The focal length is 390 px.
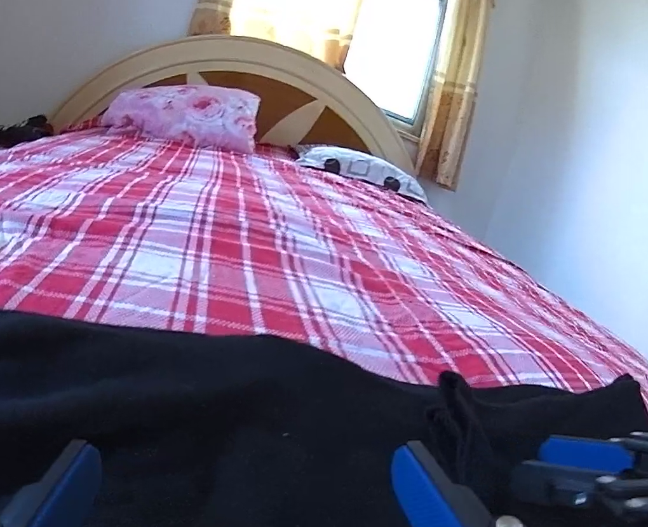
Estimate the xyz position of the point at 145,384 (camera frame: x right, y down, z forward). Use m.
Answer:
(-0.073, 0.049, 0.141)

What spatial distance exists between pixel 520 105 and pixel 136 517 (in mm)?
2656

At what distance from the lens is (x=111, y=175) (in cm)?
54.2

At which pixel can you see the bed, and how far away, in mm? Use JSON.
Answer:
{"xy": [229, 259], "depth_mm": 359}

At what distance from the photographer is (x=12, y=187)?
38.5 centimetres

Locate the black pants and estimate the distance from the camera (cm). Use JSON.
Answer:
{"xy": [153, 412], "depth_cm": 13.2}

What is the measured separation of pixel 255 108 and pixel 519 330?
4.015 ft

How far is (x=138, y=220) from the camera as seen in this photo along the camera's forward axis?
37.9cm

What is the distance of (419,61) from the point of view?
6.394 feet

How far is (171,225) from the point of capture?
0.392m

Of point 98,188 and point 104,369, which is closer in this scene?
point 104,369

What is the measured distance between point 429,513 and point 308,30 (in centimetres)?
200.9

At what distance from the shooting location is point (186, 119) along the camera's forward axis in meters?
1.193

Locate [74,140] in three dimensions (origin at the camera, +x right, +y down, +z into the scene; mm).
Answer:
(-669, -385, 892)

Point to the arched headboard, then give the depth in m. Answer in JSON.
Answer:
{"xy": [249, 63], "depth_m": 1.609}

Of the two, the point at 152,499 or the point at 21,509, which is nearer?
the point at 21,509

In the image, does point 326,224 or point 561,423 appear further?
point 326,224

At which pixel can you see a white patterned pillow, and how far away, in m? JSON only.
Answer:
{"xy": [357, 171], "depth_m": 1.572}

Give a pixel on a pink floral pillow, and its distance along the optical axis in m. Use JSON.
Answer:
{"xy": [191, 110], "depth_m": 1.211}

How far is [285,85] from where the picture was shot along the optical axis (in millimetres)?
1697

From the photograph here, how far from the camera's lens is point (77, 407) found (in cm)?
11.6

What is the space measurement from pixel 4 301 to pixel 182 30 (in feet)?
5.949
